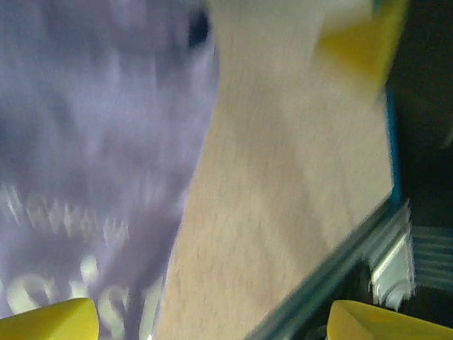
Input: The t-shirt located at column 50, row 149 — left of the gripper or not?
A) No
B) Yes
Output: B)
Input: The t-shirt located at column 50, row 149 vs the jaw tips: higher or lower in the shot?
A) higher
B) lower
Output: A)
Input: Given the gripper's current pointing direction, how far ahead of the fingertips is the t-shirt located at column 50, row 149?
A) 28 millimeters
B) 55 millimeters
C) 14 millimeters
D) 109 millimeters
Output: D)
